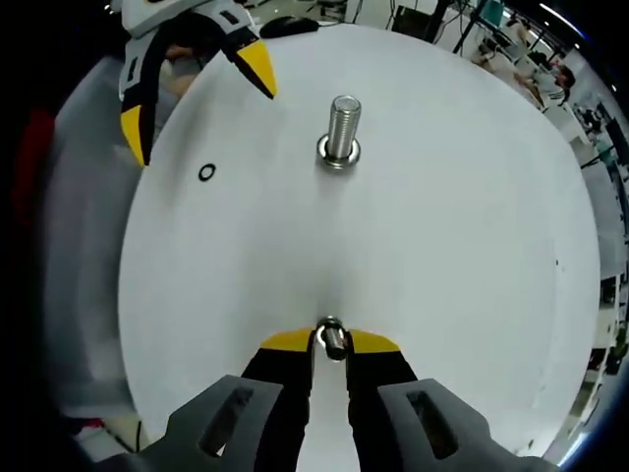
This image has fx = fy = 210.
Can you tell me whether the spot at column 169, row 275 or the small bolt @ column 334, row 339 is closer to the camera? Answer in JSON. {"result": "small bolt @ column 334, row 339"}
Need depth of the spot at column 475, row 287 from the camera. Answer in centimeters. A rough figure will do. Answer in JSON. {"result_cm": 15}
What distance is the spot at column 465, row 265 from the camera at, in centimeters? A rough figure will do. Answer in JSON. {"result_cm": 16}
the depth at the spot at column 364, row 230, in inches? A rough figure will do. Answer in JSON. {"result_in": 6}
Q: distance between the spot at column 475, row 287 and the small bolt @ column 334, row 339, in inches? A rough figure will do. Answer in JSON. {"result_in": 5}
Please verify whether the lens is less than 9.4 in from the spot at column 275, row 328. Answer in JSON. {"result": true}
